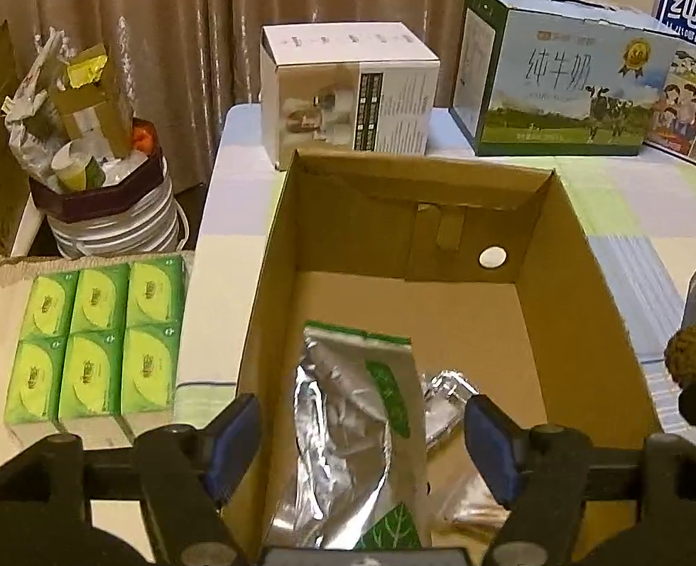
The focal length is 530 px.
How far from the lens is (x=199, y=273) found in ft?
1.563

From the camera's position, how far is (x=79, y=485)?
0.075 meters

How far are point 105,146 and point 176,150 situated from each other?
0.707 m

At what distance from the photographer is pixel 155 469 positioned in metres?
0.085

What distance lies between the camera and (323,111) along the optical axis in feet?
1.811

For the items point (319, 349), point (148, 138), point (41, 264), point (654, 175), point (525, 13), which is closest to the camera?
point (319, 349)

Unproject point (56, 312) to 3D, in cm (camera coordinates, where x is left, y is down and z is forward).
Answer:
(40.8, 4.2, 66.3)

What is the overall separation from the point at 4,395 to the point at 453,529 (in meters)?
0.671

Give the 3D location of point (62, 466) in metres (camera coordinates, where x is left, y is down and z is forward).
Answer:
(0.051, 0.032, 0.080)

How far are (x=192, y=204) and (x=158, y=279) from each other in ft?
3.128

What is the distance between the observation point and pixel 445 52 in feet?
4.757

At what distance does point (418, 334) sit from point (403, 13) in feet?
4.142

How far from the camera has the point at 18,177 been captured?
996mm

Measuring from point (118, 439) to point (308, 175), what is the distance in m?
0.410

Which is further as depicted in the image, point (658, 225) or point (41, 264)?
point (41, 264)

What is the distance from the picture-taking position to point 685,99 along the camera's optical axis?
0.641 meters

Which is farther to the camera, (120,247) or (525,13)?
(120,247)

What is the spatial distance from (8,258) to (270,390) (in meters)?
0.845

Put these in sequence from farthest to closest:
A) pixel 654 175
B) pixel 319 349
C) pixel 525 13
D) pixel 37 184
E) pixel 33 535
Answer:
pixel 37 184 → pixel 654 175 → pixel 525 13 → pixel 319 349 → pixel 33 535

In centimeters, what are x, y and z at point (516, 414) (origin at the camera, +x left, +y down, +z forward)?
(-12.9, 10.2, 38.7)

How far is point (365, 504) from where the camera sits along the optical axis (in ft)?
0.859

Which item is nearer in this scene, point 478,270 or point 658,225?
point 478,270

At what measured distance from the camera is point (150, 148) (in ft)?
3.471
